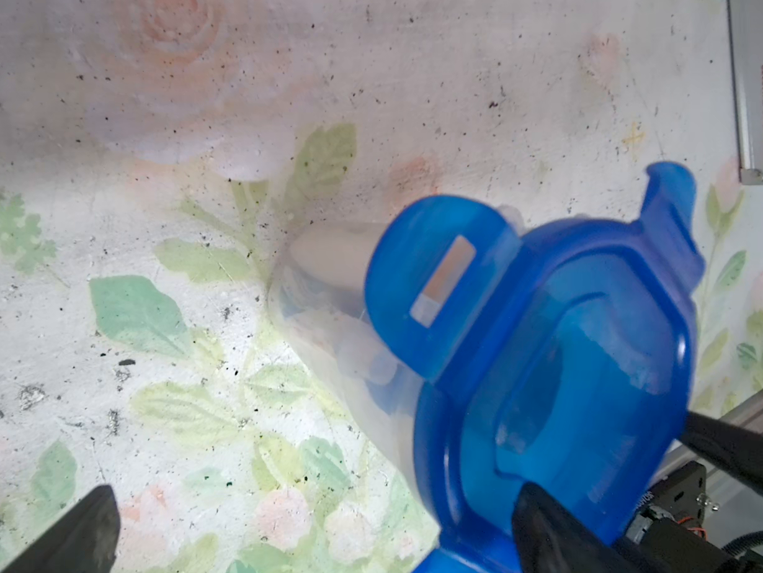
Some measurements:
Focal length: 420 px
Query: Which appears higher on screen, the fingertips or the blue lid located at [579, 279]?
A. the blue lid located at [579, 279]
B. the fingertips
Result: A
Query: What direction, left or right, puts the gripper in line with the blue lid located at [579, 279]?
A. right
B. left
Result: A
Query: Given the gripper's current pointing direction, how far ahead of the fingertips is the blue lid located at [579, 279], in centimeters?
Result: 2.3 centimeters
